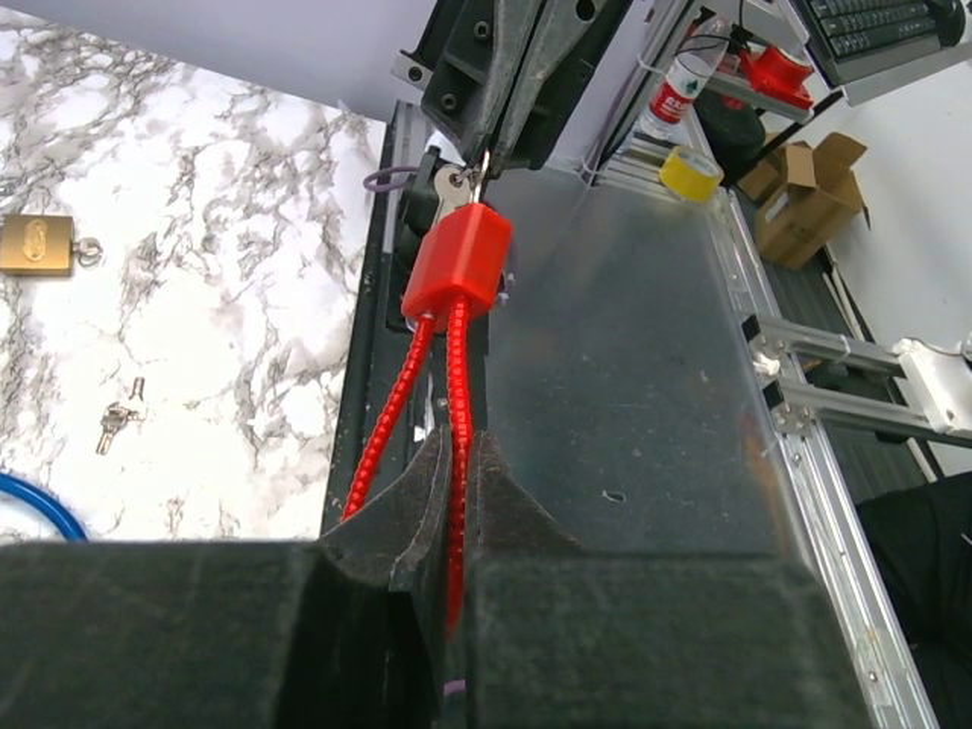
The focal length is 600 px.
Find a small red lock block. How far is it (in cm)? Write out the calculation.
Position in the image: (460, 258)
Endpoints: (438, 330), (480, 204)
Span in the image = sqrt((480 - 438)^2 + (330 - 204)^2) = 133 px
Real span: about 4.0 cm
Depth = focal length * real span / span in the image = 600 * 4.0 / 133 = 18.0 cm
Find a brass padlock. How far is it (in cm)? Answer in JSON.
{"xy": [35, 243], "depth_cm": 52.7}
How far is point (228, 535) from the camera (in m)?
0.464
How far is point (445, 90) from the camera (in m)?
0.243
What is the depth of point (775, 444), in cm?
72.5
